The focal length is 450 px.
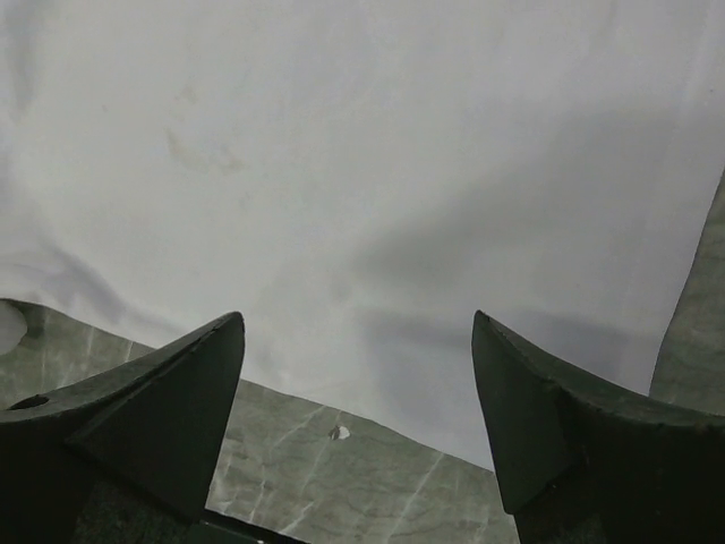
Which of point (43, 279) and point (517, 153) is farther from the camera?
point (43, 279)

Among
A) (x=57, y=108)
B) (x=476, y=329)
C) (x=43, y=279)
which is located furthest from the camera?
(x=43, y=279)

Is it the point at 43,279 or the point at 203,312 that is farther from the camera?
the point at 43,279

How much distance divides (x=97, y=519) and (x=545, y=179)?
0.568ft

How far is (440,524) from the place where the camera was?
21.7 centimetres

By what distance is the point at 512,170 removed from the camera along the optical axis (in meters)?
0.180

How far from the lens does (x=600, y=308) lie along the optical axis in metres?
0.178

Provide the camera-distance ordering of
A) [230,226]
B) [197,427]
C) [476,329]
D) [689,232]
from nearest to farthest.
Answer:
[197,427], [476,329], [689,232], [230,226]

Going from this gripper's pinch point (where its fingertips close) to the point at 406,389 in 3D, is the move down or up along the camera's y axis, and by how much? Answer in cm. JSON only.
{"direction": "down", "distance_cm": 3.8}

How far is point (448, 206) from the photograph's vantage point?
0.191 m

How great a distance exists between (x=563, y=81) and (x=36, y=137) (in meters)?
0.285

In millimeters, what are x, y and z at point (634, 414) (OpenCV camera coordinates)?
(40, 22, 67)

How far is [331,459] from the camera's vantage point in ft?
0.757

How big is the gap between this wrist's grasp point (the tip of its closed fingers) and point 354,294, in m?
0.062

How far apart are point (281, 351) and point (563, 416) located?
0.569 feet

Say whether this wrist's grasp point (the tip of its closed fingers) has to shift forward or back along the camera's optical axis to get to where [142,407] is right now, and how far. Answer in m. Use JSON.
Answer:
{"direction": "back", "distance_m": 0.065}

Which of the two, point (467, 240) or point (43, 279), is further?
point (43, 279)

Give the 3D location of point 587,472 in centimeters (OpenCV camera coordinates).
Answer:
(3.3, 3.1, 6.8)

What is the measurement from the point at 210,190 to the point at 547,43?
16.7 cm

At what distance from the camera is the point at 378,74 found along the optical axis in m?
0.191

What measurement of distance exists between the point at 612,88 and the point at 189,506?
19.1 cm

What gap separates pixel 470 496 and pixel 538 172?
5.95 inches

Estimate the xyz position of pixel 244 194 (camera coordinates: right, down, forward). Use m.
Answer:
(-0.063, -0.038, 0.221)

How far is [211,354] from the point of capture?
0.387 feet

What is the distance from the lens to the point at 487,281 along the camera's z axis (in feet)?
0.625

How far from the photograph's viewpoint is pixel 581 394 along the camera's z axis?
0.080m

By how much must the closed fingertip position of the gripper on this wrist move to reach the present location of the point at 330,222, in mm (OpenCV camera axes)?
(-14, -41, 60)
